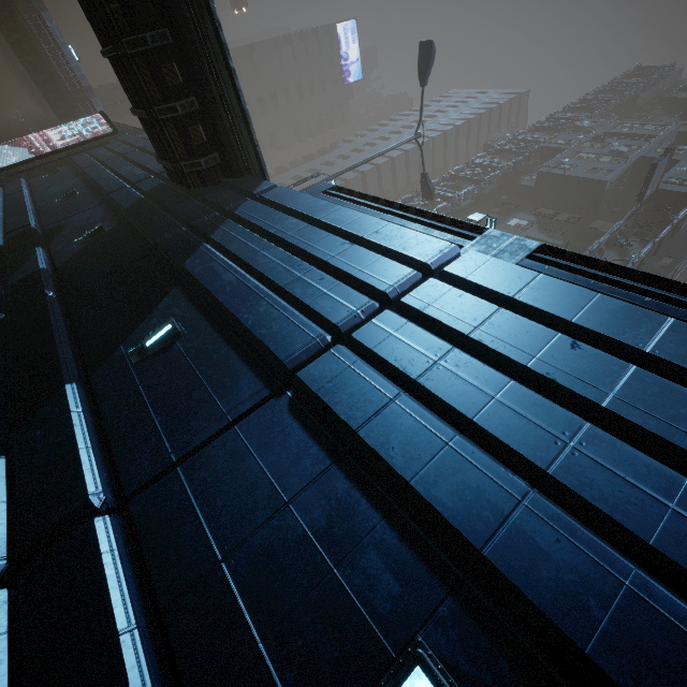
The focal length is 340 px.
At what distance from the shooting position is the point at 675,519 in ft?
8.48

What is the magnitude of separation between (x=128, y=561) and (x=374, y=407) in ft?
9.28

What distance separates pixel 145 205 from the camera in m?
10.3

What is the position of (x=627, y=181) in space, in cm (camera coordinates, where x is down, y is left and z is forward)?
(-1514, -2660, 3219)

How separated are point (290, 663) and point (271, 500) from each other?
1254 mm

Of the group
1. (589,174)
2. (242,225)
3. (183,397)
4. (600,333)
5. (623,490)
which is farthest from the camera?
(589,174)

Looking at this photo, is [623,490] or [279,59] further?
[279,59]

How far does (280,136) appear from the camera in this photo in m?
69.9

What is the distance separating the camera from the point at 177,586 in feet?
10.1

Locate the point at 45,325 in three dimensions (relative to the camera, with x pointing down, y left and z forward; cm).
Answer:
(-33, 548, 632)

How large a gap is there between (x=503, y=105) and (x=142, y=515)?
3112 inches

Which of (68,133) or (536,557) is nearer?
(536,557)

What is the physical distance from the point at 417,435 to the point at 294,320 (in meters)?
2.54

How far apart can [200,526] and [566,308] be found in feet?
15.9

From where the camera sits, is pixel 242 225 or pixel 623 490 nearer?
pixel 623 490

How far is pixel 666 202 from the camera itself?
2678cm

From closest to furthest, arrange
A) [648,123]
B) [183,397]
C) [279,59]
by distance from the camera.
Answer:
[183,397]
[648,123]
[279,59]

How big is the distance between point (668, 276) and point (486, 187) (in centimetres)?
1732

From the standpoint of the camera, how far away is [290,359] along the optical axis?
454 centimetres

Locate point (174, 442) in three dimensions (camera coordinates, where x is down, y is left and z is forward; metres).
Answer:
(1.21, 2.06, 4.19)

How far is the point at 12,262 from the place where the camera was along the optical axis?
892 cm

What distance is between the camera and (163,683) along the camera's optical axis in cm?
266

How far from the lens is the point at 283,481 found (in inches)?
141
